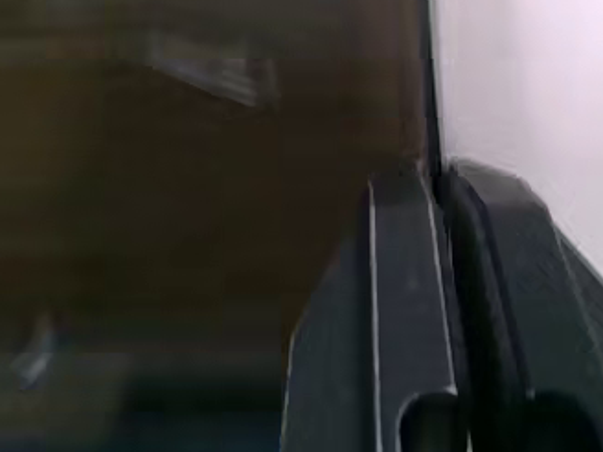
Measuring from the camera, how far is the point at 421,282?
69 mm

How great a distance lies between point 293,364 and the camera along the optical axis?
67 millimetres

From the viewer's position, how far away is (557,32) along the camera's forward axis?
0.117 meters

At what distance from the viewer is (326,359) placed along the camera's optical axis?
6.4 cm

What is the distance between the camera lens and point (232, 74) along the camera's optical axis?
0.386 feet

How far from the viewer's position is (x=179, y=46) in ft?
0.396

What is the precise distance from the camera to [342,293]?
2.76 inches

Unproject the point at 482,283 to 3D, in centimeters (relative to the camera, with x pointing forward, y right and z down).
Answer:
(6.8, 1.7, 0.5)

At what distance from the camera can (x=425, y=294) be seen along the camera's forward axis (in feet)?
0.221

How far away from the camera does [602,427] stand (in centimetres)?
5.8

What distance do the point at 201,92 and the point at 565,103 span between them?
0.195ft

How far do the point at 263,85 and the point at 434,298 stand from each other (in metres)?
0.060

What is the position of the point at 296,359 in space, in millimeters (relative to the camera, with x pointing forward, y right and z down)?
(66, 0, 12)

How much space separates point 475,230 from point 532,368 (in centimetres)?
1.7

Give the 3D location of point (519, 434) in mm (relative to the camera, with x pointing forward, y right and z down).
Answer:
(61, 18, 17)
